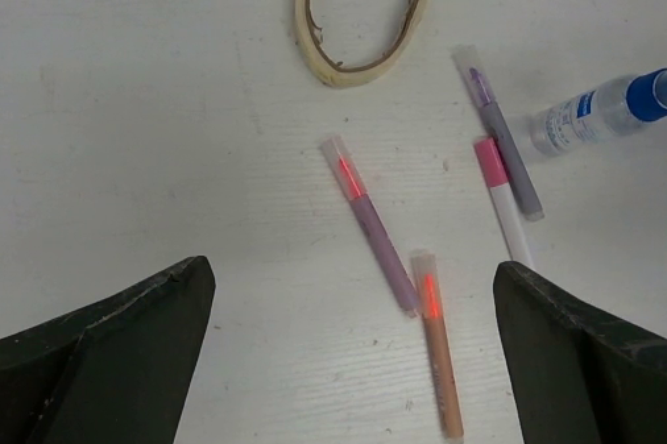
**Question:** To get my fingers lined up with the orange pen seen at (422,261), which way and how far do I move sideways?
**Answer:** Right 0.038 metres.

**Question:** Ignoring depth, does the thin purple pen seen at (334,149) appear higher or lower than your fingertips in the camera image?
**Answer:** Higher.

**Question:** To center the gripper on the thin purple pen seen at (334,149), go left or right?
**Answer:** Left.

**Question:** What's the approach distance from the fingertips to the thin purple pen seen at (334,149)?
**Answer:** 0.147 metres.

